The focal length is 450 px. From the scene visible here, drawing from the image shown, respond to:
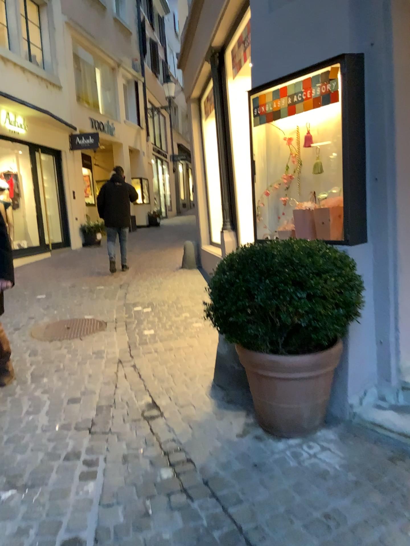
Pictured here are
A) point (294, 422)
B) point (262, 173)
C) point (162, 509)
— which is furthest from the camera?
point (262, 173)

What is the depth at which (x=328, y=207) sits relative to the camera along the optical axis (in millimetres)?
2547

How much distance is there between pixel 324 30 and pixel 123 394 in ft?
8.05

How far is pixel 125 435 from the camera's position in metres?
2.45

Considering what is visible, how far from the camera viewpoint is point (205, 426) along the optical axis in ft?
8.16

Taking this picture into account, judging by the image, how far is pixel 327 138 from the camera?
2.58 metres

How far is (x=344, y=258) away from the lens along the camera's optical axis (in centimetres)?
227

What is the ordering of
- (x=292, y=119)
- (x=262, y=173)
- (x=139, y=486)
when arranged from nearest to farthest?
(x=139, y=486), (x=292, y=119), (x=262, y=173)

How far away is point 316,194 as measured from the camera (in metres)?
2.67

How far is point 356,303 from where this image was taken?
2.27 meters

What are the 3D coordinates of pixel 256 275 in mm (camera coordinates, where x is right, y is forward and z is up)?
(239, 2074, -37)

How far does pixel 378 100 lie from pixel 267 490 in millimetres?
1952

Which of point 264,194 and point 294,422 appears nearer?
point 294,422

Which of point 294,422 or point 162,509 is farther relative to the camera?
point 294,422

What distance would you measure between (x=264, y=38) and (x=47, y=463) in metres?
2.65

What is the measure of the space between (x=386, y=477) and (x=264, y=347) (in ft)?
2.51

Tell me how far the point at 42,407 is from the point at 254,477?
4.77ft

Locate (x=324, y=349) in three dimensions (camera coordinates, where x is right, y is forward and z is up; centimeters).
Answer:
(60, 226, -41)

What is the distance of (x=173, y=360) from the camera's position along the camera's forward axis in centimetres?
349

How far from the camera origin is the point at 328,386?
7.73 feet

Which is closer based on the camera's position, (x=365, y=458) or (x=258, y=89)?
(x=365, y=458)

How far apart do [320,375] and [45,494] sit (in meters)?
1.37

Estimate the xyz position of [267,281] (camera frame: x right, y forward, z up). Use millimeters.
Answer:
(282, 2037, -65)
